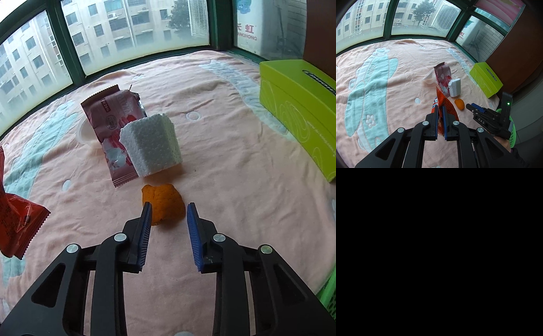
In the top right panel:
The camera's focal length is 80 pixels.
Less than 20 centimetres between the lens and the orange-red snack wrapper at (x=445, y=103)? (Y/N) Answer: Y
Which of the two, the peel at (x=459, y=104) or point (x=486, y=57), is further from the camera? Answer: Point (x=486, y=57) is further away.
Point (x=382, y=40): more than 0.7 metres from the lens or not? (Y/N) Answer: N
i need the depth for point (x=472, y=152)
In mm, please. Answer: Somewhere near 40 millimetres.
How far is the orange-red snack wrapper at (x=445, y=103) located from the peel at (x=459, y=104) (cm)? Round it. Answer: Around 18 centimetres.
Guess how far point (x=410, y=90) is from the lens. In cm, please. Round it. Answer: I'd estimate 26 centimetres.
